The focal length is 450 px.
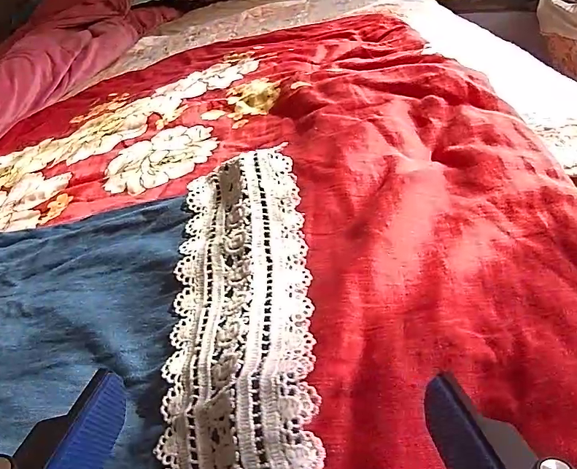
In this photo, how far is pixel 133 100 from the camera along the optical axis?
1.919 feet

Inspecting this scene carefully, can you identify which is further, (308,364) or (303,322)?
(303,322)

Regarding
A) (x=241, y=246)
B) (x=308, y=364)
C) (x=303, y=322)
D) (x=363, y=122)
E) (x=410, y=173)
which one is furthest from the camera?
(x=363, y=122)

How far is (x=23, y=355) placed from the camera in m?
0.218

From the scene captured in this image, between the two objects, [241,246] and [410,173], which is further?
[410,173]

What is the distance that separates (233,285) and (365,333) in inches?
2.62

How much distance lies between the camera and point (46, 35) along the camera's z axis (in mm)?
1092

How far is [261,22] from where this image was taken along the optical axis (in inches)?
36.05

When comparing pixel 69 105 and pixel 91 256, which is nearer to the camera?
pixel 91 256

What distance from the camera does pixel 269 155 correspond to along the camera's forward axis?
0.843 feet

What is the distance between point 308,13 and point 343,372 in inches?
35.58

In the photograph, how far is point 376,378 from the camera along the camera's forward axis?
0.563 ft

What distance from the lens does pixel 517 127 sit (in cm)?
27.5

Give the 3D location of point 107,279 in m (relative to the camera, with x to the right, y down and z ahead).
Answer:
(-0.106, 0.026, 0.248)

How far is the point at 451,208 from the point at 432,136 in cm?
9.0

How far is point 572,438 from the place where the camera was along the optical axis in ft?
0.400

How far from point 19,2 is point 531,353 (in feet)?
8.460

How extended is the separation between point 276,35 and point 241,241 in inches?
21.58

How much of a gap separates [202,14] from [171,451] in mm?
1460

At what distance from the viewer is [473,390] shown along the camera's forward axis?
0.519 feet

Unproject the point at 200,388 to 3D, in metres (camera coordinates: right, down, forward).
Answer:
(-0.036, 0.062, 0.171)

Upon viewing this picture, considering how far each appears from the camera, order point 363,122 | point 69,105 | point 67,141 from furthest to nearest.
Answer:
point 69,105
point 67,141
point 363,122

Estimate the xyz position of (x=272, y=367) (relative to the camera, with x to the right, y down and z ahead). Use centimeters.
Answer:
(-0.6, 4.9, 15.9)
